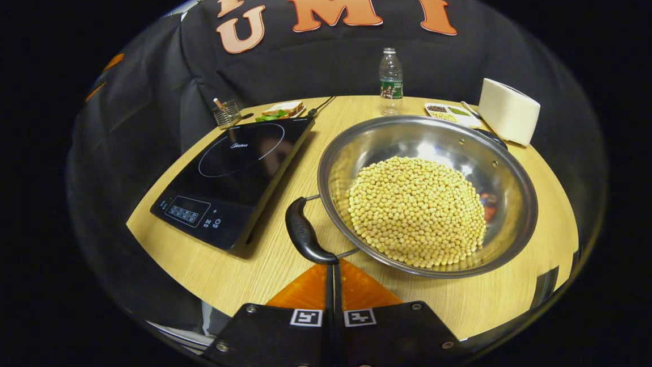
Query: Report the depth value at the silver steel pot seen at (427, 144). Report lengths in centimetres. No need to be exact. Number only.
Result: 28
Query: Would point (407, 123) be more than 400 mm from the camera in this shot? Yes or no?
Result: No.
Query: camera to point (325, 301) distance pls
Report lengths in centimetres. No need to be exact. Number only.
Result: 8
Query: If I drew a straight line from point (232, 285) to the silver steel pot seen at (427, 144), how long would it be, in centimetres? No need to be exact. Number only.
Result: 39
